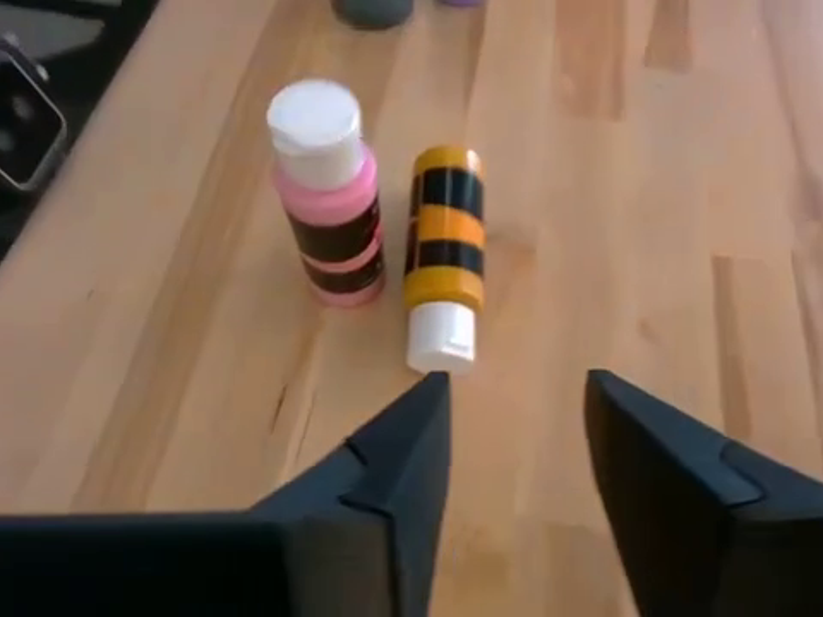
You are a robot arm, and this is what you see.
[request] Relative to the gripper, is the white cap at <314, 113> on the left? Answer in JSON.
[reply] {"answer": true}
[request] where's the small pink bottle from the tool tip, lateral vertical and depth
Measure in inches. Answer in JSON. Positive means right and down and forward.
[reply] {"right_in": -2.2, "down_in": -1.4, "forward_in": 3.1}
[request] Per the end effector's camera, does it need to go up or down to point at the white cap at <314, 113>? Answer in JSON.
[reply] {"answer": "up"}
